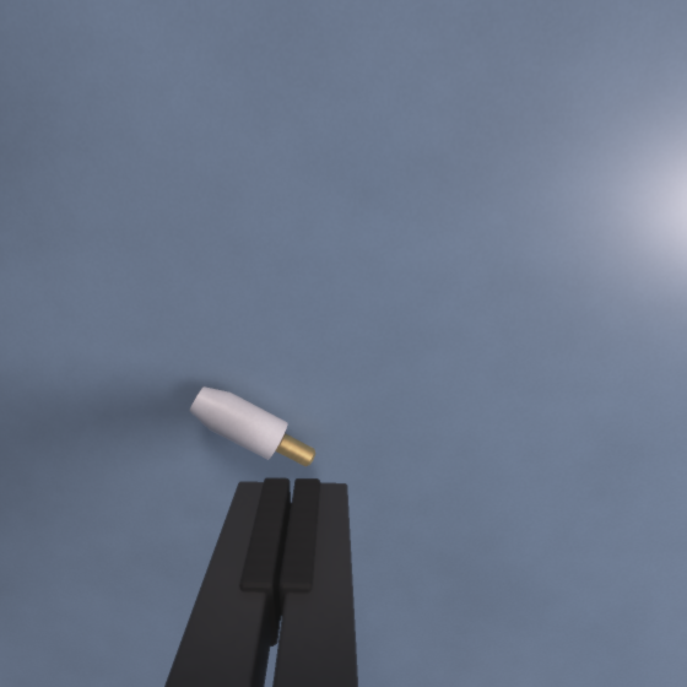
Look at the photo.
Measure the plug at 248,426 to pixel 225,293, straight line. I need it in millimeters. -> 35 mm
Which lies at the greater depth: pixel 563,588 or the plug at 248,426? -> Pixel 563,588
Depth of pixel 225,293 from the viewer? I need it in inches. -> 4.6 in
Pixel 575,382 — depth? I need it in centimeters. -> 12.1 cm
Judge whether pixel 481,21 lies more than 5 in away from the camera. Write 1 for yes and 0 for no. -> 0
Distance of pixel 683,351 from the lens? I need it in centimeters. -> 11.6 cm
